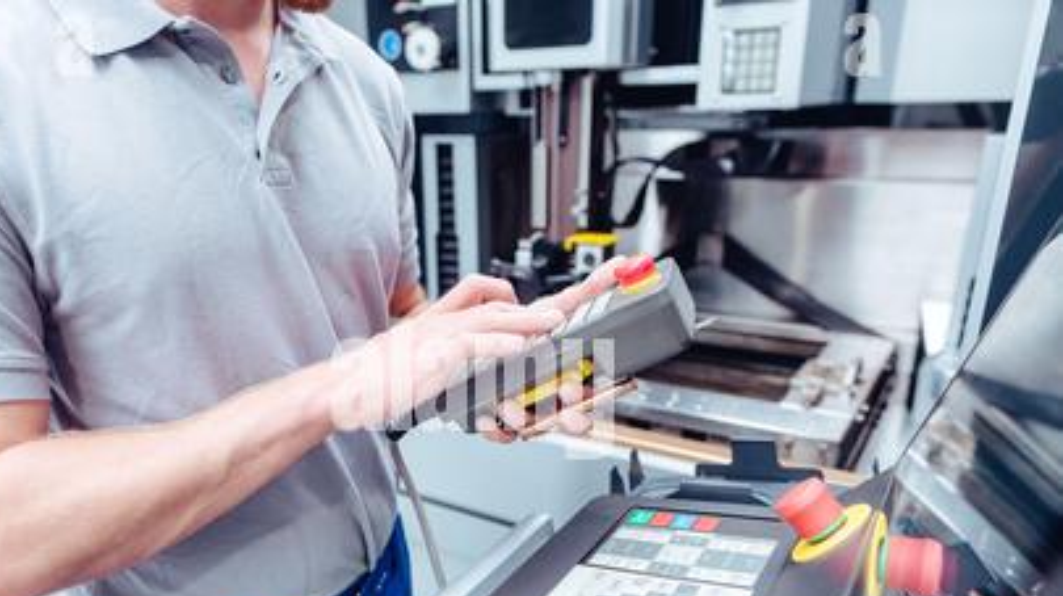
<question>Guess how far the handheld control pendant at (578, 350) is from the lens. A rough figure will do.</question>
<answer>88 cm</answer>
